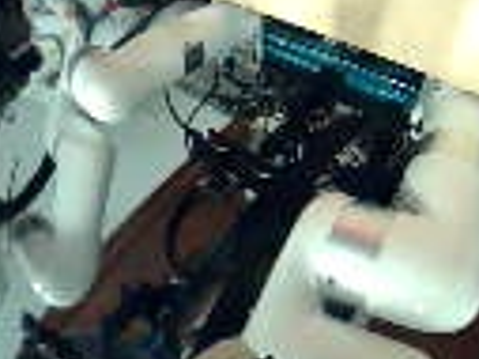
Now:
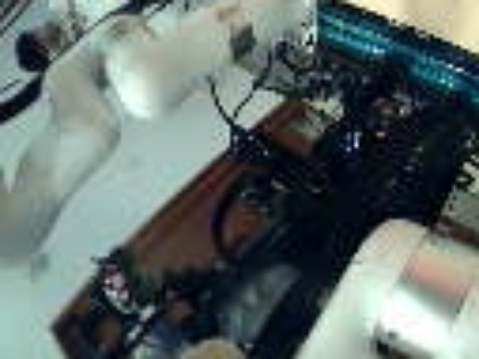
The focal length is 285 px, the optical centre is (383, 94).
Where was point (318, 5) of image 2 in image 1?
[262, 26]
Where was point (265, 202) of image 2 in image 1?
[222, 190]
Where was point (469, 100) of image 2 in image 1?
[397, 105]
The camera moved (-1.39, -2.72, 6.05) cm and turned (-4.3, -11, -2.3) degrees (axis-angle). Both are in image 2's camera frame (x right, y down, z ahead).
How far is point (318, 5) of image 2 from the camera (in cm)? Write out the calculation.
In image 1: (262, 26)
Lens distortion: too large to triangulate
Depth by eye ≈ 46.9 cm
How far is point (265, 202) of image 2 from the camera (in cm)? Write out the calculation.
In image 1: (222, 190)
Lens distortion: too large to triangulate
Depth by eye ≈ 27.1 cm
